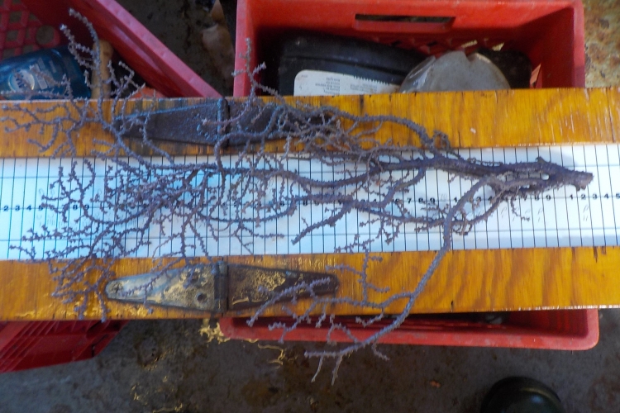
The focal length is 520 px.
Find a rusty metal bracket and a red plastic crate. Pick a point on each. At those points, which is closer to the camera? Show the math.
Rusty metal bracket: pixel (219, 286), depth ~ 43.3 cm
Red plastic crate: pixel (451, 329), depth ~ 48.0 cm
Depths: 43.3 < 48.0
Closer: rusty metal bracket
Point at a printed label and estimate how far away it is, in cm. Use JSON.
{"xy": [337, 84], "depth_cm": 51.5}
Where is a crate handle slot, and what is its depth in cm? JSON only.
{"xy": [403, 23], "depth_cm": 52.2}
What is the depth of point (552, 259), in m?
0.442
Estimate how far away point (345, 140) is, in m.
0.443
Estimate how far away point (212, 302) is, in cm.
43.3
